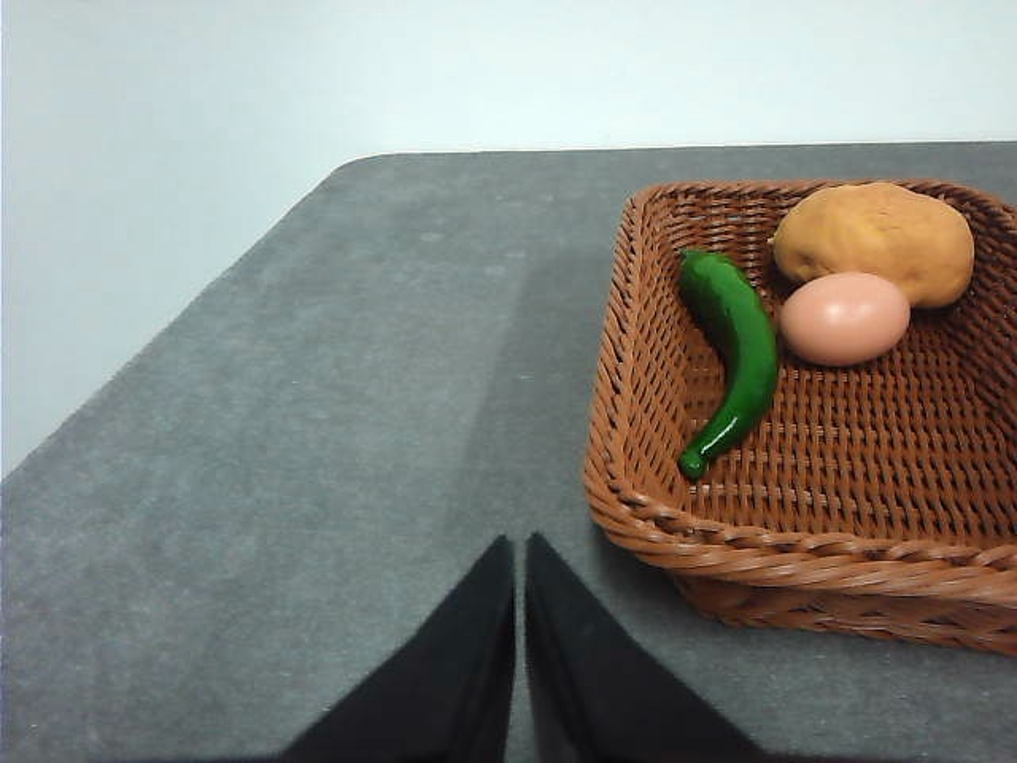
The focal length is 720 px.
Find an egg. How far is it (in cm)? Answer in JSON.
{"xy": [846, 318], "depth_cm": 32.7}
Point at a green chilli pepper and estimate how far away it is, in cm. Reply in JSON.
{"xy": [722, 301], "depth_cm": 35.3}
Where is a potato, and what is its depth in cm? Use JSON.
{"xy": [892, 231], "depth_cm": 35.1}
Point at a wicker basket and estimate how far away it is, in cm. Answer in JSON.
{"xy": [860, 515], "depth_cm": 27.1}
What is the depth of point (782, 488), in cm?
28.4
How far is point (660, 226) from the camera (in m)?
0.411
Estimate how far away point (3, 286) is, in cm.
81.5
